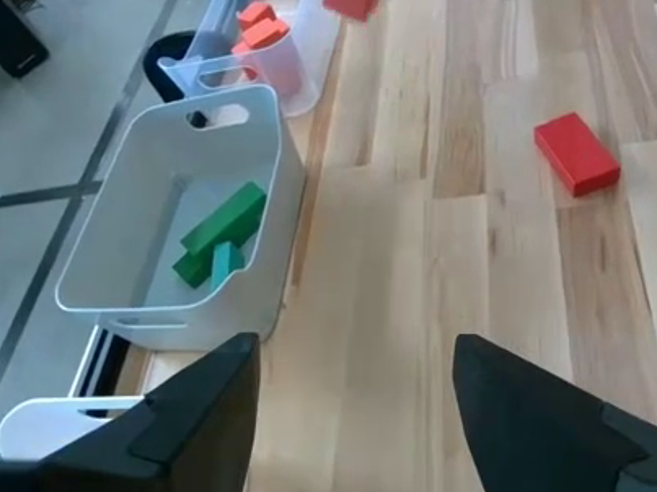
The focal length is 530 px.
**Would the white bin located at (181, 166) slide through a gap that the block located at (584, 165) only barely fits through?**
no

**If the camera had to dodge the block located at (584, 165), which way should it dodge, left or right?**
left

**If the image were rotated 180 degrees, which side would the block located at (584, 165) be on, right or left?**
left

